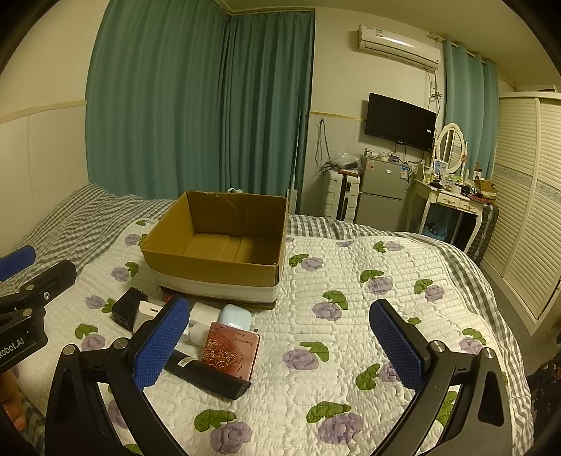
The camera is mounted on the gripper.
**Question:** What distance separates pixel column 157, row 269 from the camera? Don't use digits.
**Answer:** Thirty centimetres

**Question:** Find the depth of the long black matte bar seen at column 207, row 374. Don't use digits.
**Answer:** Twenty centimetres

**Question:** Give the depth of pixel column 339, row 347 relative to the camera. Don't use digits.
**Answer:** Twenty-eight centimetres

